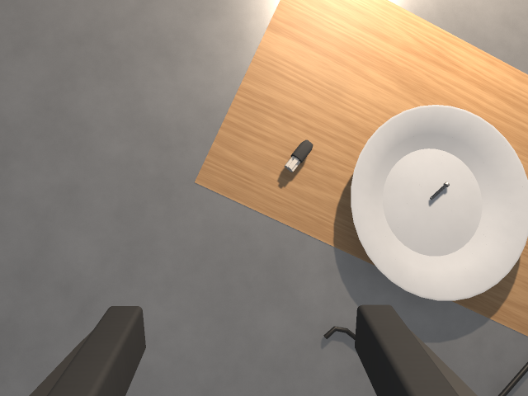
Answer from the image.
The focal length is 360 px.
From the fingertips, how far forward (along the gripper axis) is the bolt? Report lengths in inches. -> 14
I need to line up with the bolt. How far sideways? Report lengths in inches. Count right as positive. -> +9
Say how far the tool tip is from the plate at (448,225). Report lengths in inches. -> 17
How far apart sideways are the gripper tips and point (83,161), and in what direction? Report lengths in inches. Positive means right. -> -7
